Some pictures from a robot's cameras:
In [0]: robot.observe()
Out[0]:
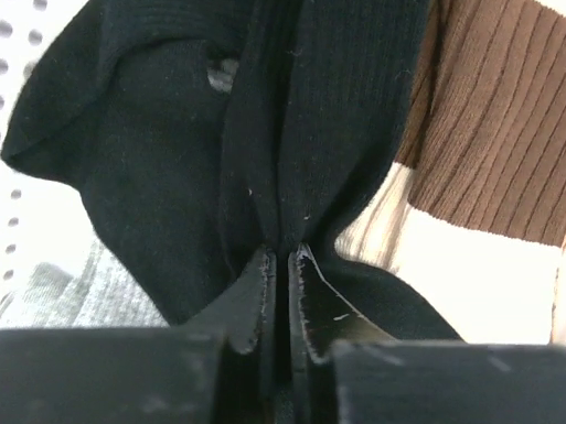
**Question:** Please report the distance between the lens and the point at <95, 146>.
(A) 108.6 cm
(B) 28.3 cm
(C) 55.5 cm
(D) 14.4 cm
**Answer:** D

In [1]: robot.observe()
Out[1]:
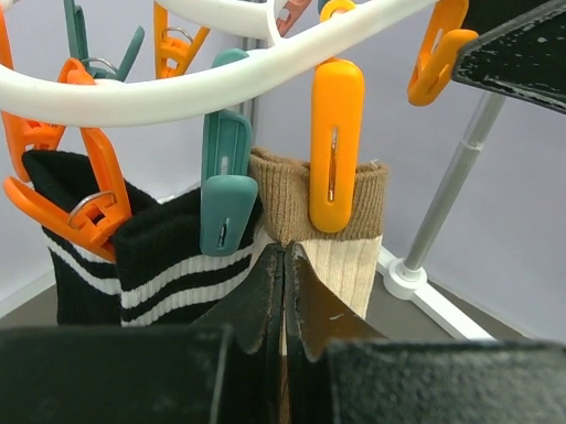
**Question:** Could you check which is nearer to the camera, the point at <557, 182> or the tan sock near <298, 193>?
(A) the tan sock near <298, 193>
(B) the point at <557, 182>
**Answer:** A

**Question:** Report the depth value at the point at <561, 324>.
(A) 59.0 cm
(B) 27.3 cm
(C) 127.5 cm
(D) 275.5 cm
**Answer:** A

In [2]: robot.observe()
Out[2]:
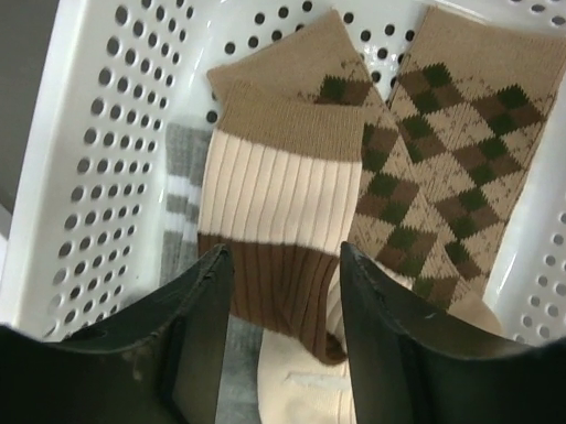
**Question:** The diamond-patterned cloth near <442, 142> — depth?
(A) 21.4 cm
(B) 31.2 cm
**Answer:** A

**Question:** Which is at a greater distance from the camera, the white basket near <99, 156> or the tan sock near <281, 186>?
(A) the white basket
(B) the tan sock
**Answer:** B

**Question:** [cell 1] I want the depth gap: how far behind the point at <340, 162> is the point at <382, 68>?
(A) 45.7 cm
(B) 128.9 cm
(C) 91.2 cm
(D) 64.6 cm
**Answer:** A

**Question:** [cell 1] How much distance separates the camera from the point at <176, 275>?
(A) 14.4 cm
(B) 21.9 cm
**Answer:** A

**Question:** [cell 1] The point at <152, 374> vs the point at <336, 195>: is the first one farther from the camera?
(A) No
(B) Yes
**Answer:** A

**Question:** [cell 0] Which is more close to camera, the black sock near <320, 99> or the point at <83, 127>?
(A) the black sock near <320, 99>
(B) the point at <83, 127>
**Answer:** A

